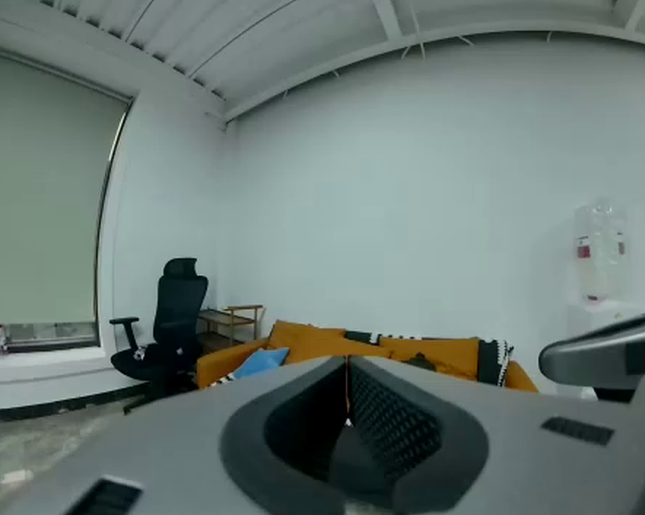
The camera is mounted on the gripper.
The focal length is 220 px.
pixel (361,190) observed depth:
1.4 m.
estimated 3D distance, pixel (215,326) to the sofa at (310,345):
1.2 m.
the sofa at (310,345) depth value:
1.2 m.
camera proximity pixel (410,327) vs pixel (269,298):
Pixel (410,327).
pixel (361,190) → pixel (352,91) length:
0.9 m.
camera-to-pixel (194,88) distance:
1.8 m.
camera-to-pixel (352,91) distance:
1.5 m.
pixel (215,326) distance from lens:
2.0 m.
